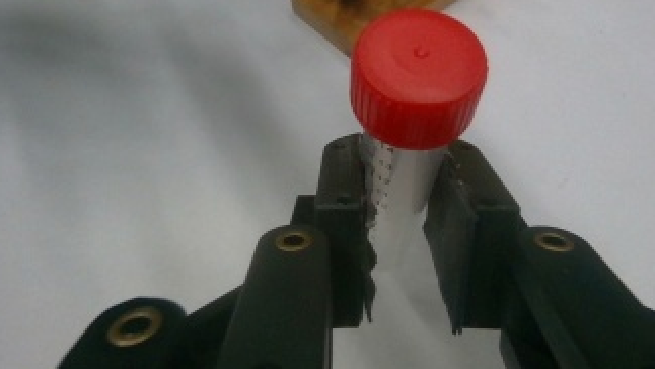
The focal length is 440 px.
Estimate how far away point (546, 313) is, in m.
0.058
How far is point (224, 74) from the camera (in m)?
0.269
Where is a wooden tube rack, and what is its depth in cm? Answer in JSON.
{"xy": [337, 13], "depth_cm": 27.9}
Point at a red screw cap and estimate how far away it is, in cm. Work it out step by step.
Pixel: (418, 55)
Endpoints: (418, 11), (418, 149)
Apparent size = 149 - 11 = 138 px
Real size: about 1.8 cm
Depth = focal length * real size / apparent size = 440 * 1.8 / 138 = 5.7 cm
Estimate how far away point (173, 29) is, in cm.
29.1
